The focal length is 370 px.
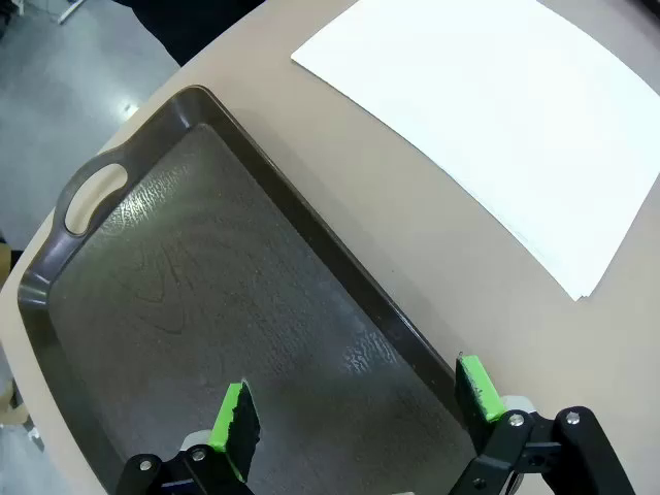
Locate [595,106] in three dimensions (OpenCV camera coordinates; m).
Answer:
(0.216, -0.130, 0.236)

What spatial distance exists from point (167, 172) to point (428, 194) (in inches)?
8.13

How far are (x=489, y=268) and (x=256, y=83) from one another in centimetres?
23.4

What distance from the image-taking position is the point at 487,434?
93mm

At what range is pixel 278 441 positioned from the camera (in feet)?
0.785

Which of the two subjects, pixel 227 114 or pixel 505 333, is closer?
pixel 505 333

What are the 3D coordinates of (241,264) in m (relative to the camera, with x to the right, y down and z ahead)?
(-0.066, 0.001, 0.259)

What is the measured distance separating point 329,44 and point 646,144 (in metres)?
0.287

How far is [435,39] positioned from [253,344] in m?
0.281

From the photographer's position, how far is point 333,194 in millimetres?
258

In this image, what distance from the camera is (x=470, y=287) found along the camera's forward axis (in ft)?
0.777

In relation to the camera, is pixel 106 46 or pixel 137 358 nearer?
pixel 137 358

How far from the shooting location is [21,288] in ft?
0.904

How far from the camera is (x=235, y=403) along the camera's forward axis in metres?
0.114

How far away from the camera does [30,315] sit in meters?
0.271

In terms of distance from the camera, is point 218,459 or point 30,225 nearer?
point 218,459

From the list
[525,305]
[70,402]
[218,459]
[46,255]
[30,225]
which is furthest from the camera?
[30,225]

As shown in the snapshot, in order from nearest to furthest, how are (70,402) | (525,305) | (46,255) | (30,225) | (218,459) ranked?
1. (218,459)
2. (525,305)
3. (70,402)
4. (46,255)
5. (30,225)

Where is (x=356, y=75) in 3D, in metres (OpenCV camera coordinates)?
(0.017, -0.149, 0.268)

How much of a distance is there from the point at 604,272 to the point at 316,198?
221 millimetres

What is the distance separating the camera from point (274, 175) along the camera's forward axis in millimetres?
259

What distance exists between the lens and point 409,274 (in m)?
0.244

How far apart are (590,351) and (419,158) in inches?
7.40
